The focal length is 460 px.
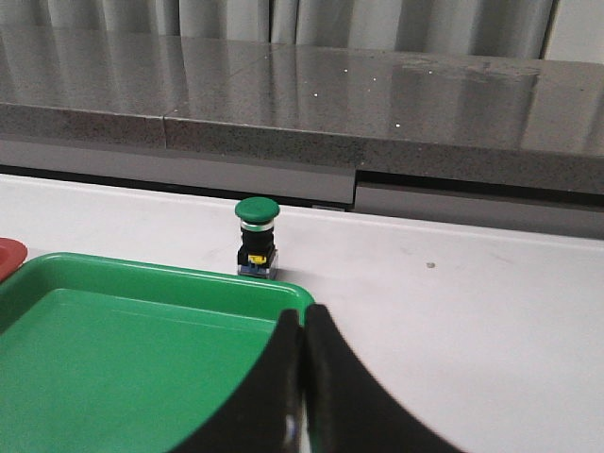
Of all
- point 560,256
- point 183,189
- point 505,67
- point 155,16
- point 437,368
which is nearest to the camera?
point 437,368

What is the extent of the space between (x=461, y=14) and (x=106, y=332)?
100.8 centimetres

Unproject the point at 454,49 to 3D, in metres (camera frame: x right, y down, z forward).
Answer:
(0.358, -0.382, 1.078)

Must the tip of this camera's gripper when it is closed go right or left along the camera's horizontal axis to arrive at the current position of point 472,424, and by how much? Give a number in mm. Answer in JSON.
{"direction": "right", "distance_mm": 109}

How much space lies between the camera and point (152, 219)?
1.720ft

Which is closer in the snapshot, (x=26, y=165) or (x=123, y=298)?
(x=123, y=298)

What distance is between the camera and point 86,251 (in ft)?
1.520

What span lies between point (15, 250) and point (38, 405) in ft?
0.526

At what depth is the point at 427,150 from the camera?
0.492 meters

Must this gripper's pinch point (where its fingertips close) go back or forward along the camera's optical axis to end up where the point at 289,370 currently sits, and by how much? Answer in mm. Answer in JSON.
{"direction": "back", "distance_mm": 33}

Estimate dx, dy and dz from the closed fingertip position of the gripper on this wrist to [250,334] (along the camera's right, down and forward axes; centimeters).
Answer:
(-4.1, 6.2, 24.9)

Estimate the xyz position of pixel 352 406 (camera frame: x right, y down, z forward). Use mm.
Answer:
(8, 29, 72)

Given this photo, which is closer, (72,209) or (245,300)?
(245,300)

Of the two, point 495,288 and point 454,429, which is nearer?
point 454,429

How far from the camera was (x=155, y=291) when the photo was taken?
0.395 meters

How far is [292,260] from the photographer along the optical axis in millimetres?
461

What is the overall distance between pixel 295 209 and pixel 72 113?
0.933 feet

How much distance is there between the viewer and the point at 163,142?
544mm

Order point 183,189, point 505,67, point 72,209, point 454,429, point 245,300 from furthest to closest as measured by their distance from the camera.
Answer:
point 505,67, point 183,189, point 72,209, point 245,300, point 454,429

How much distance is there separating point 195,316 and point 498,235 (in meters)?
0.338

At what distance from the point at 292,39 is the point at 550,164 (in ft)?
2.453

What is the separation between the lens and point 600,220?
509 millimetres

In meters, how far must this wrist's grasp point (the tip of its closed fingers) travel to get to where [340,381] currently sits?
0.038

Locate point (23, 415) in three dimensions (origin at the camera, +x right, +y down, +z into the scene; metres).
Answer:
(-0.173, 0.126, 0.294)

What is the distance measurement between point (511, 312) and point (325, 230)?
200 millimetres

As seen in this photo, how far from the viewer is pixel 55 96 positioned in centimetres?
59.4

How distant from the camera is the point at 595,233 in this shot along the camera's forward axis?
51.7 cm
